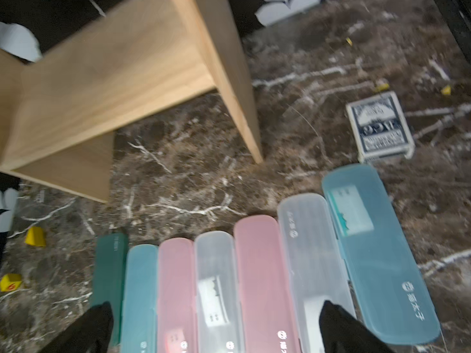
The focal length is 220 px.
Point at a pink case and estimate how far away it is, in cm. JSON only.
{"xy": [270, 331], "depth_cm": 31.1}
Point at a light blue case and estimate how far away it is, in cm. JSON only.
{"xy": [397, 308], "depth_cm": 26.4}
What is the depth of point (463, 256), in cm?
26.6
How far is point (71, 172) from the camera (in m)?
0.464
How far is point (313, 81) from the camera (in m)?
0.406
